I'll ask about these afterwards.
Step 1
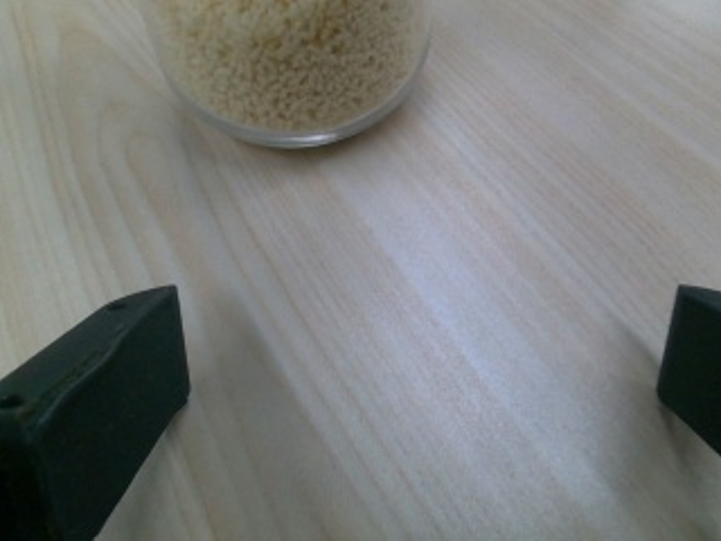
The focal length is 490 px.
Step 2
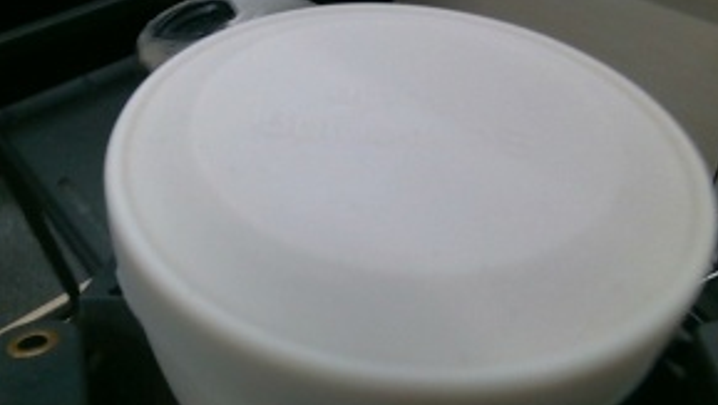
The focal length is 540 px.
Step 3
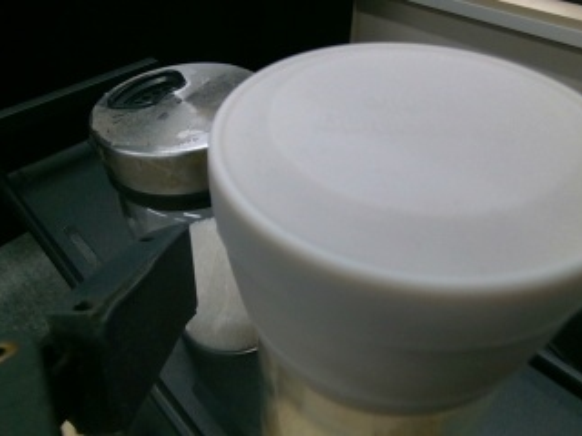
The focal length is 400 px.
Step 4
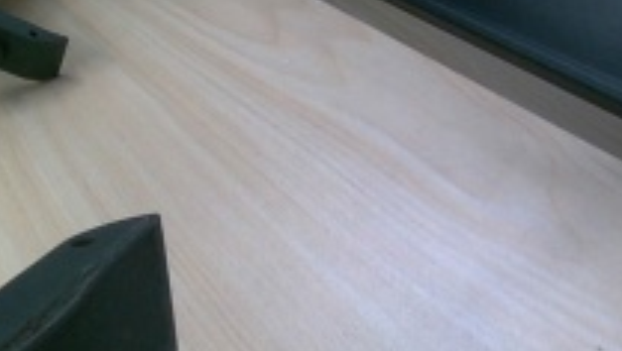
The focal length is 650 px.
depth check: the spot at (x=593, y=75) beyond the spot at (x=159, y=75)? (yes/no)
no
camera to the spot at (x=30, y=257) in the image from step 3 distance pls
I'd say 148.5 centimeters.
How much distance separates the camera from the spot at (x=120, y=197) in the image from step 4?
Its depth is about 20.1 centimeters.
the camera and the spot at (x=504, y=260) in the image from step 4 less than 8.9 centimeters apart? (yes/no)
no
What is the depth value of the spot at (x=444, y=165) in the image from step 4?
The depth is 17.1 centimeters.
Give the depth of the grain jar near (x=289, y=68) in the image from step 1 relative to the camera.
13.7 centimeters or so.
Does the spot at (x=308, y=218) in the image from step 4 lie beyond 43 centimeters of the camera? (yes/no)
no
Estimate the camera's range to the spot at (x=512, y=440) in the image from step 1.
Depth: 12.4 centimeters.
